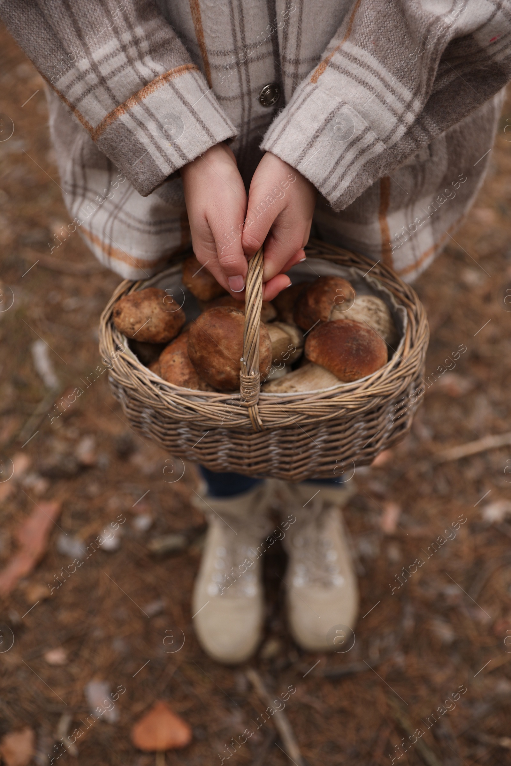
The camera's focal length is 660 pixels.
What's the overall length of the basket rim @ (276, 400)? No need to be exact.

32 centimeters

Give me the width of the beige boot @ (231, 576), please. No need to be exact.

10 centimeters

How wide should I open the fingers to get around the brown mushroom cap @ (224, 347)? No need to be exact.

9 centimeters

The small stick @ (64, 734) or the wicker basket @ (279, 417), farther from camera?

the small stick

